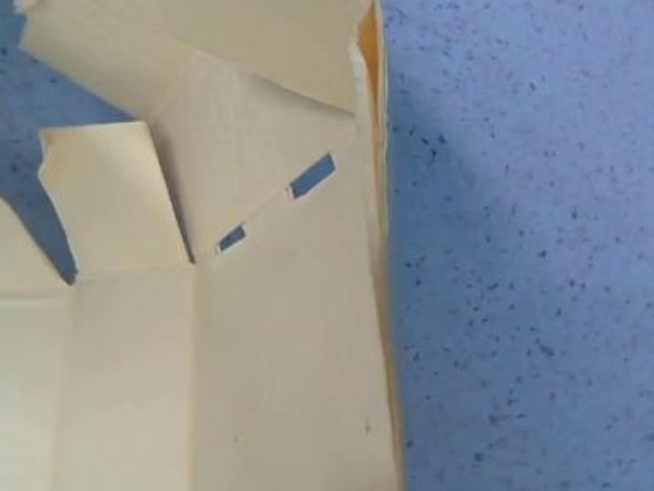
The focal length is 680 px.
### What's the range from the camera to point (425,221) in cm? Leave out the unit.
29.8

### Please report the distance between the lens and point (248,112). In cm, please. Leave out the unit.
16.1

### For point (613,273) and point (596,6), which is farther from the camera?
point (596,6)

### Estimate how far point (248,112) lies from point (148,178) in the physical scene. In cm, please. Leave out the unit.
5.2

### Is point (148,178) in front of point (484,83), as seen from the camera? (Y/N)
Y

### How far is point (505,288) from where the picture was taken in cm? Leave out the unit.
30.0

